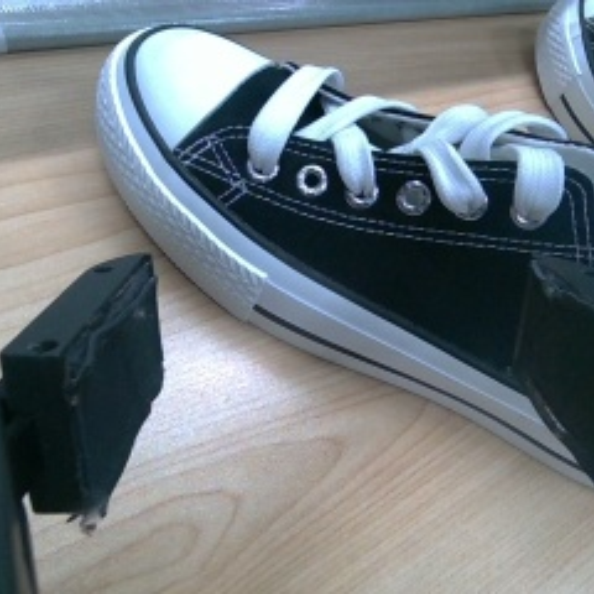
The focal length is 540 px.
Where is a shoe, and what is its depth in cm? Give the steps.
Pixel: (355, 216)
Edge pixels: (388, 380), (514, 114)
Apparent span = √((514 - 388)² + (380 - 114)²) = 294 px
Actual span ≈ 9.1 cm
Distance from the camera = focal length · actual span / apparent span = 540 · 9.1 / 294 = 16.7 cm
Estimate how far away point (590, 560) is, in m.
0.173
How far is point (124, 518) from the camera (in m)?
0.143
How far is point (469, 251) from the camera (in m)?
0.156
